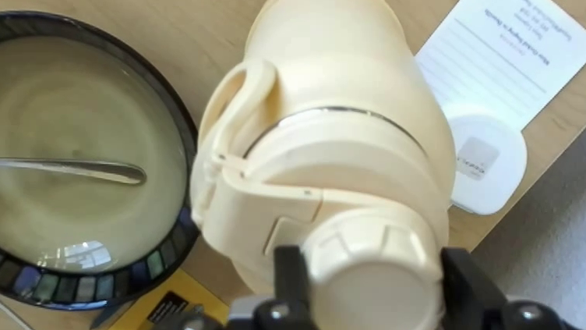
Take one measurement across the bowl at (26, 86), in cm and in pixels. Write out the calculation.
Actual size ≈ 19.7 cm
Opposite edges: (41, 13), (48, 307)
Size in the image = √((48 - 41)² + (307 - 13)²) = 294 px
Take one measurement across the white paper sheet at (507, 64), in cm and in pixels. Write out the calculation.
Actual size ≈ 9.1 cm
Opposite edges: (449, 13), (548, 100)
Size in the image = √((548 - 449)² + (100 - 13)²) = 132 px
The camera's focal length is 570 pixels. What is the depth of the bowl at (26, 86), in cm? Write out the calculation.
Depth = focal length × actual size / size in the image = 570 × 19.7 / 294 = 38.2 cm
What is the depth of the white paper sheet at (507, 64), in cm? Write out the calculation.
Depth = focal length × actual size / size in the image = 570 × 9.1 / 132 = 39.3 cm
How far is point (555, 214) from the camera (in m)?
0.514
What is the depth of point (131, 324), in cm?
47.3
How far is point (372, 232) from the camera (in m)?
0.154
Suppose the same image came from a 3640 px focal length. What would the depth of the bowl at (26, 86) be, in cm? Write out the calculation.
Depth = focal length × actual size / size in the image = 3640 × 19.7 / 294 = 243.9 cm
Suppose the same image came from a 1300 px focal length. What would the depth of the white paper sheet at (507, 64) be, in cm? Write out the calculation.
Depth = focal length × actual size / size in the image = 1300 × 9.1 / 132 = 89.6 cm
